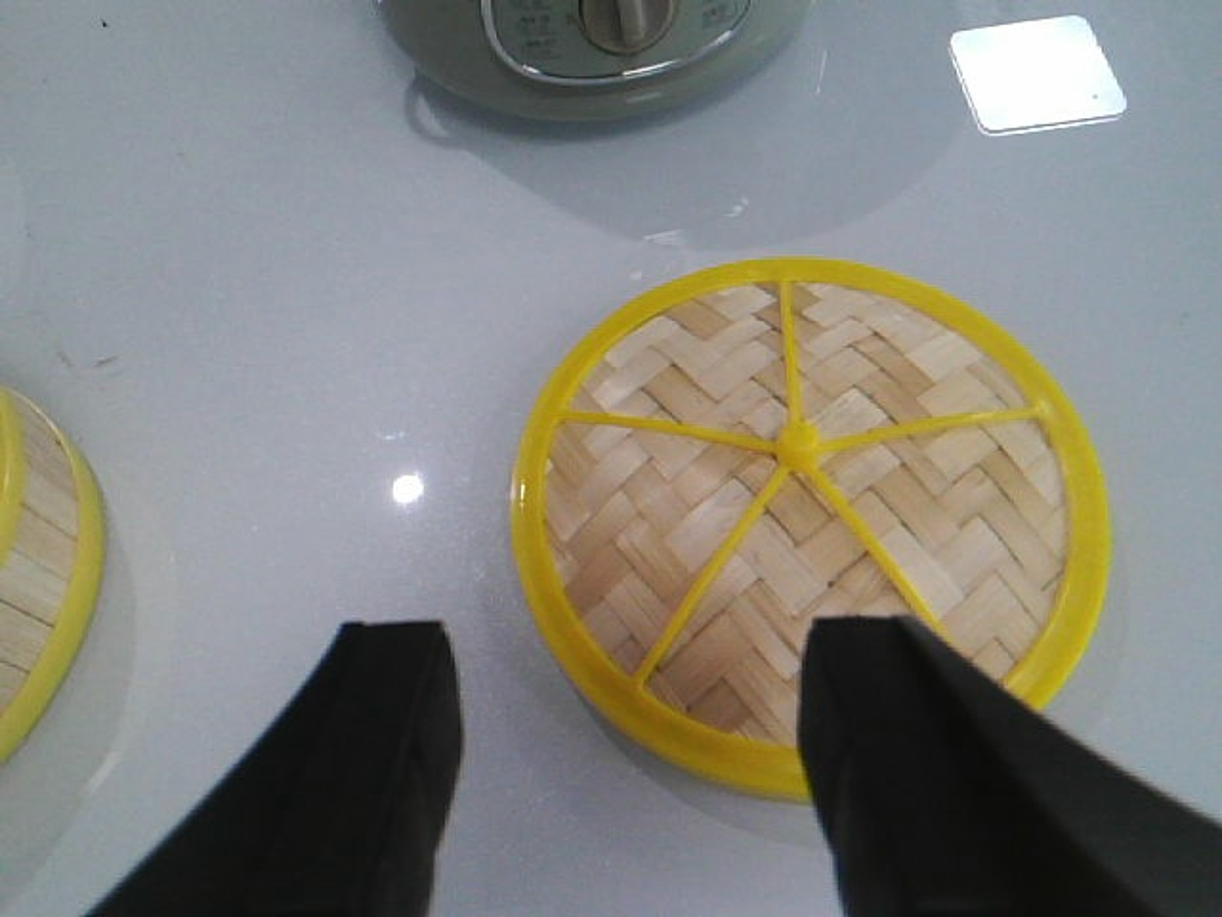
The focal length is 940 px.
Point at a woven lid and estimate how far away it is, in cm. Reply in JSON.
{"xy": [783, 444], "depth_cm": 33.6}
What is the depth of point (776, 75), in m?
0.50
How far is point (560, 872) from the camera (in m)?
0.32
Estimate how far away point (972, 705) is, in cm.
8.7
